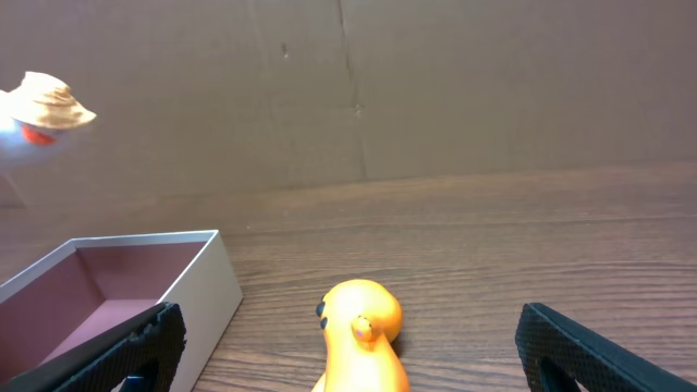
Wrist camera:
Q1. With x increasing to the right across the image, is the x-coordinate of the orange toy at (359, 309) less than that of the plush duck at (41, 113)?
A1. No.

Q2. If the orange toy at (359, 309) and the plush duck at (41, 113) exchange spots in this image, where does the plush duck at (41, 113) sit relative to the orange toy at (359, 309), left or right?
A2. Right.

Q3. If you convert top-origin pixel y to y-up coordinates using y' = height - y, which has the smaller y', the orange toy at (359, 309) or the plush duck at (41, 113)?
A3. The orange toy.

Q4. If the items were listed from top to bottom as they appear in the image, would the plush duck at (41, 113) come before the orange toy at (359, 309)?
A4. Yes.

